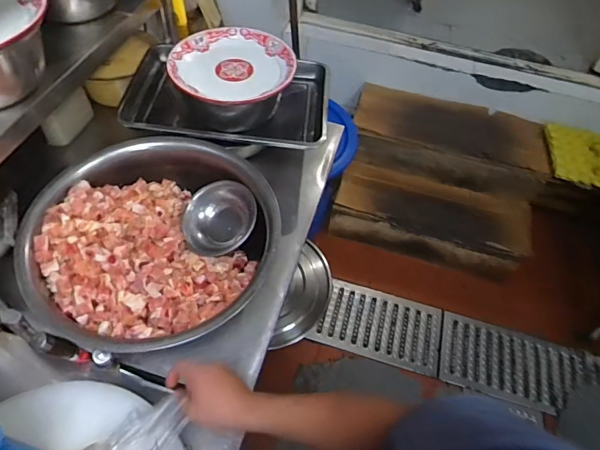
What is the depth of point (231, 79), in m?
0.954
